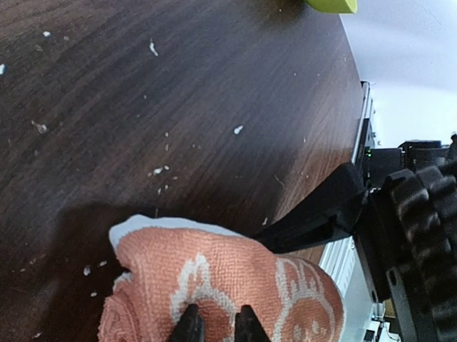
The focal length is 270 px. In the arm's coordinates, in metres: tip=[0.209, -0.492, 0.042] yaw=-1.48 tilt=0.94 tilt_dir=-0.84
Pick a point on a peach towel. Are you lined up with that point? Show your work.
Peach towel: at (215, 268)
Where the gripper would land if lowered vertically: (219, 316)
Error right in the image ≈ 0.001 m
Error up in the image ≈ 0.018 m
Image right, in the arm's axes = (cos(yaw), sin(yaw)) = (cos(-1.48), sin(-1.48)) = (0.091, -0.996)
Image up, in the arm's axes = (-sin(yaw), cos(yaw)) = (0.996, 0.091)
Move = error right * image right + error up * image up = 0.001 * (0.091, -0.996) + 0.018 * (0.996, 0.091) = (0.018, 0.001) m
Target = tip + move = (0.209, -0.492) + (0.018, 0.001) = (0.227, -0.491) m
Distance to move = sqrt(0.018^2 + 0.001^2) = 0.018 m
Lined up (within 0.02 m)? 0.018 < 0.02, so yes
